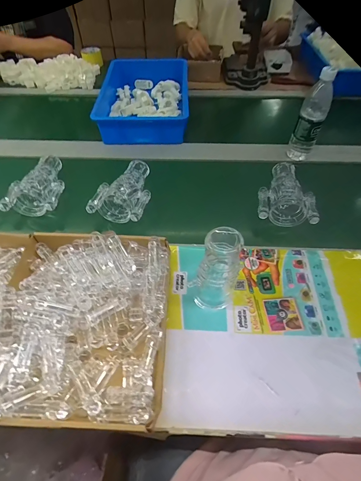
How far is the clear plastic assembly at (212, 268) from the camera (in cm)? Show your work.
Endpoints: (228, 226), (205, 308)
Physical span ≈ 14.1 cm
Apparent span = √((228 - 205)² + (308 - 226)²) = 85 px
Focal length ≈ 270 px
Depth = focal length · physical span / apparent span = 270 · 14.1 / 85 = 44.8 cm
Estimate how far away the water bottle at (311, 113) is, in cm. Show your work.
Endpoints: (331, 66), (293, 160)
Physical span ≈ 25.0 cm
Apparent span = √((331 - 293)² + (160 - 66)²) = 101 px
Depth = focal length · physical span / apparent span = 270 · 25.0 / 101 = 66.8 cm
